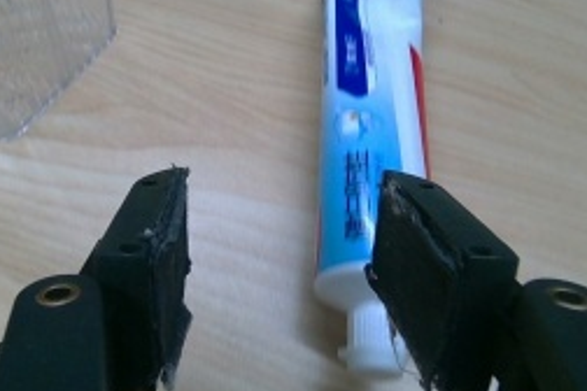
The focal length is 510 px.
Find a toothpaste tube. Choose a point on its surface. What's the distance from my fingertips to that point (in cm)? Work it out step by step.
Where the fingertips would meet: at (281, 222), depth: about 11.2 cm
Toothpaste tube: at (373, 140), depth: about 16.5 cm
Ahead = object depth - fingertip depth = 16.5 - 11.2 = 5.3 cm
Right of the fingertips: about 3.4 cm
Down from the fingertips: about -2.4 cm
Straight-line distance = sqrt(ahead^2 + right^2 + down^2) = sqrt(5.3^2 + 3.4^2 + (-2.4)^2) = 6.7 cm
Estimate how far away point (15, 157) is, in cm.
20.1
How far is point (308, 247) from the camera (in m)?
0.185
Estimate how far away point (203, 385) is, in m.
0.159
